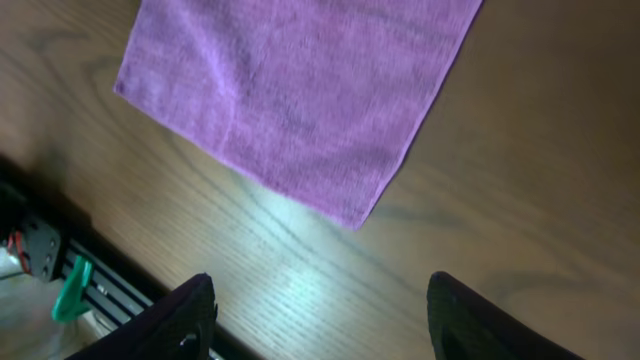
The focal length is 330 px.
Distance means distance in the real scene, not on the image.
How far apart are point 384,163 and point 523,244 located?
0.361 ft

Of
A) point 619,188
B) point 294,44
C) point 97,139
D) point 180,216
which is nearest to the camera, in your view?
point 619,188

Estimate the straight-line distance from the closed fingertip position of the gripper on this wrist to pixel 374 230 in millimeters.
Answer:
168

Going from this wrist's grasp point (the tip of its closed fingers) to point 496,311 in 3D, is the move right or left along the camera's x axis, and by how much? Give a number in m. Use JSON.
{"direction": "right", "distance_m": 0.039}

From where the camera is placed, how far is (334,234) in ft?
0.879

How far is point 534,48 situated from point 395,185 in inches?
5.03

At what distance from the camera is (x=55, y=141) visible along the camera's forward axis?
0.381 metres

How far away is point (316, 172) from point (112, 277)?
0.827 feet

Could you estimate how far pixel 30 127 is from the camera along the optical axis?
0.395 m

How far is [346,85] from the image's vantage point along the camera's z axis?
0.252m

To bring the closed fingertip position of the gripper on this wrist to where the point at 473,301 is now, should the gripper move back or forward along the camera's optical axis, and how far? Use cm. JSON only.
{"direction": "back", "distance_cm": 2.1}

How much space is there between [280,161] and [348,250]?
0.094 metres

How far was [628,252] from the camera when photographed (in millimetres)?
201

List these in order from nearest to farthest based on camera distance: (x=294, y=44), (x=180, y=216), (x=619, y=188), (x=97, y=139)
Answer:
1. (x=619, y=188)
2. (x=294, y=44)
3. (x=180, y=216)
4. (x=97, y=139)

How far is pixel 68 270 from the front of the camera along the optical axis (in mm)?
358

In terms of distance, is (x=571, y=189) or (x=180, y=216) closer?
(x=571, y=189)

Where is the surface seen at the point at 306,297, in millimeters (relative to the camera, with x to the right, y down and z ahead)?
(-9, 103, 282)

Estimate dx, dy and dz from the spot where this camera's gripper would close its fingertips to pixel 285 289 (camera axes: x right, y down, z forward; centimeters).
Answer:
(-2.8, 6.4, 19.3)

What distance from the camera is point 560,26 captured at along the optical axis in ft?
0.670

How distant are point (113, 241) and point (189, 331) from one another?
34.5 cm

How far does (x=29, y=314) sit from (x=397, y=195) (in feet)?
1.394

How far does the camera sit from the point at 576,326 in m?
0.213

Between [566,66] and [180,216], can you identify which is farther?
[180,216]

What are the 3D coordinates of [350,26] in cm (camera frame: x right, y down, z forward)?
(2.5, -11.6, 24.6)

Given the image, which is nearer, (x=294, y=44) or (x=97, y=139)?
(x=294, y=44)

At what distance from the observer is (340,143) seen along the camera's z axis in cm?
25.9

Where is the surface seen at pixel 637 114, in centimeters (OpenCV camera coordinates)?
(19.4, -3.9, 19.5)
